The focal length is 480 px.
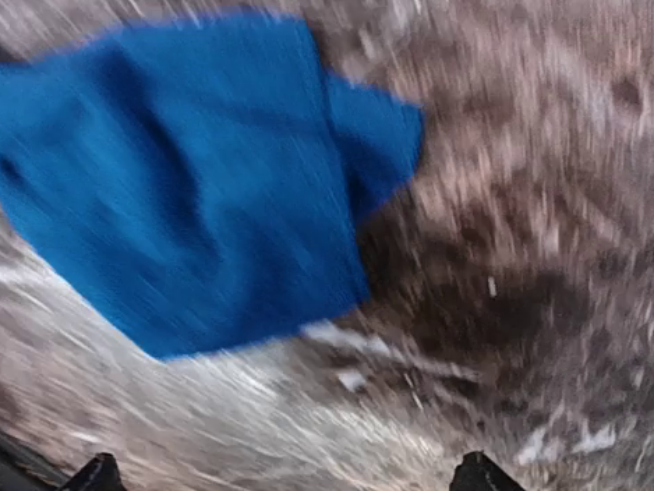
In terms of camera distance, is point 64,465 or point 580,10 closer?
point 580,10

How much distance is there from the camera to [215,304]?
0.553ft

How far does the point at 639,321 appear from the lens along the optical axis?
159 mm

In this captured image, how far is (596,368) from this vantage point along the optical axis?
161 millimetres

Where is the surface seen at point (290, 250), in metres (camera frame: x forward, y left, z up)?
(0.167, 0.013, -0.002)

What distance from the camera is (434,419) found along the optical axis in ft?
0.548

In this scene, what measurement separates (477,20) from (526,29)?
2.0 centimetres

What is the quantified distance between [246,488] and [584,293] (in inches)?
5.98

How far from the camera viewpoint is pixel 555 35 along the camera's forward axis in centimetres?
16.0

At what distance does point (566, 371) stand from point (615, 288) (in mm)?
37

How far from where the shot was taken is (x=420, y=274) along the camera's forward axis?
0.167 meters

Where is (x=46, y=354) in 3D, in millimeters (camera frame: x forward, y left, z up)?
(183, 124, -50)

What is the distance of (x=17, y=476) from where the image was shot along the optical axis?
188mm

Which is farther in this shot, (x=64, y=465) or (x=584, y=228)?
(x=64, y=465)

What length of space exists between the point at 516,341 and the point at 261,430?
0.101m

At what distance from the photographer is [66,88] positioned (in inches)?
6.41

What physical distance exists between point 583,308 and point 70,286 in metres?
0.206

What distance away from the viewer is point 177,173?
0.554 ft

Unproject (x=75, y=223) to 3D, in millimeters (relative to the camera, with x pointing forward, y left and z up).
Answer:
(173, 100, 9)

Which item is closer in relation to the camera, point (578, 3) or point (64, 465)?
point (578, 3)

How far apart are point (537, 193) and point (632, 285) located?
0.054m
